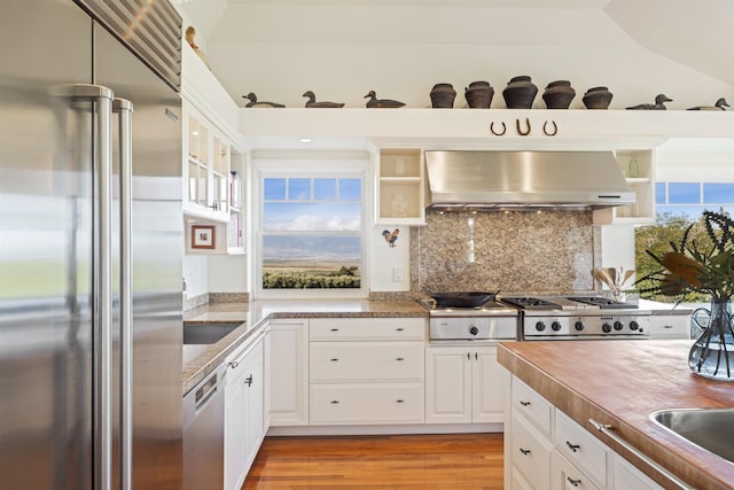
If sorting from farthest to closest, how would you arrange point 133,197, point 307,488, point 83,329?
1. point 307,488
2. point 133,197
3. point 83,329

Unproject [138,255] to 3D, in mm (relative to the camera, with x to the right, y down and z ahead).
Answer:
(-522, 24, 1138)

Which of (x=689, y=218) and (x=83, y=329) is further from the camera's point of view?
(x=689, y=218)

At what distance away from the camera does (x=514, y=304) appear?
3.67 m

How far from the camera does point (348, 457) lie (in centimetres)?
319

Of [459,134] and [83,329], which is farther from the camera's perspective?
[459,134]

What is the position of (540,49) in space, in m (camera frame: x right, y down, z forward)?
(1.46, -1.64, 4.19)

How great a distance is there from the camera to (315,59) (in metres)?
4.08

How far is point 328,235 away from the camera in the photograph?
430cm

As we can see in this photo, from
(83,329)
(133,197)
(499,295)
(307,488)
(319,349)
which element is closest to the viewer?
(83,329)

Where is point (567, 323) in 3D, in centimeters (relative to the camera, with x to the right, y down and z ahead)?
(139, 54, 346)

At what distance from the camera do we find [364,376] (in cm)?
347

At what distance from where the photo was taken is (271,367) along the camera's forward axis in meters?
3.43

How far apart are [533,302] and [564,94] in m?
1.62

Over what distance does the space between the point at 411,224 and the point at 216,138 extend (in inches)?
61.2

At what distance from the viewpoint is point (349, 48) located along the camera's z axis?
4098 millimetres

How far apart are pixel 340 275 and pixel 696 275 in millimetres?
3024

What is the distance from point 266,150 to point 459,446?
2741 mm

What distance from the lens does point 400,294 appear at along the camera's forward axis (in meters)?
4.11

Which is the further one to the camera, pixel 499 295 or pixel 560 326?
pixel 499 295

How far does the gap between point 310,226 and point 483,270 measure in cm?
151

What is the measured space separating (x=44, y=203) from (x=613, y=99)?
14.6 ft

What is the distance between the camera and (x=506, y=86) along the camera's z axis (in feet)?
13.5
